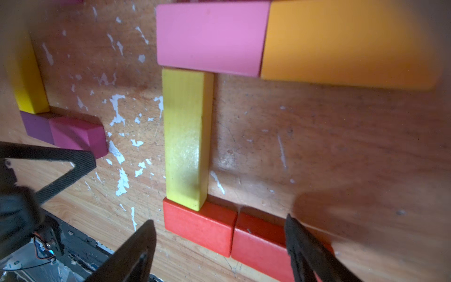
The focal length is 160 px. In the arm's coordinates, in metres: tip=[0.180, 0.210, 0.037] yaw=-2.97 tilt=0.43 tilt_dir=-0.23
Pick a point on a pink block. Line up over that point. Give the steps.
Pink block: at (209, 36)
Spot straight below the gripper: (237, 198)
Error right in the image ≈ -0.013 m
Error up in the image ≈ 0.099 m
Image right, in the arm's axes = (cos(yaw), sin(yaw)) = (cos(-2.97), sin(-2.97)) = (-0.985, -0.171)
Image up, in the arm's axes = (-sin(yaw), cos(yaw)) = (0.171, -0.985)
Move = error right × image right + error up × image up = -0.013 × (-0.985, -0.171) + 0.099 × (0.171, -0.985) = (0.030, -0.095) m
Target = tip + move = (0.180, 0.210) + (0.030, -0.095) = (0.210, 0.115) m
Distance to move = √(0.030² + (-0.095)²) = 0.100 m
Already lined up (within 0.02 m)? 0.100 ≥ 0.02, so no
